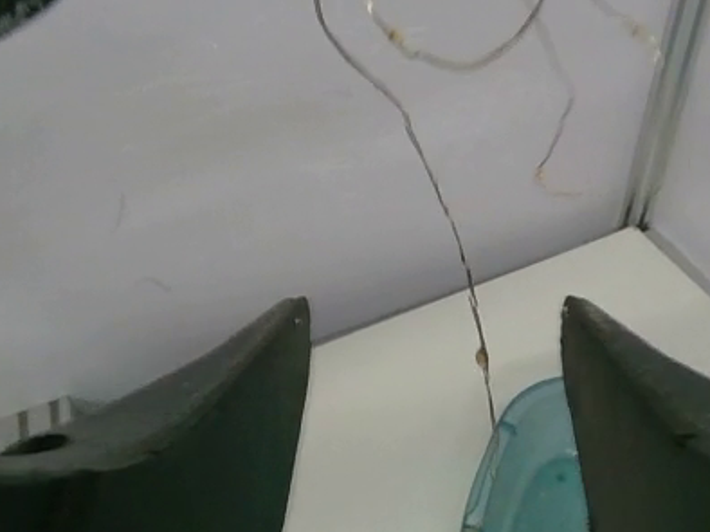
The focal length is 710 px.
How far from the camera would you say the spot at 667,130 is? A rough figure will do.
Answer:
Roughly 82 cm.
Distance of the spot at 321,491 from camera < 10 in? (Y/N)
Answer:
N.
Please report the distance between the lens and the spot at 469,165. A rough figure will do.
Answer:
Depth: 77 cm.
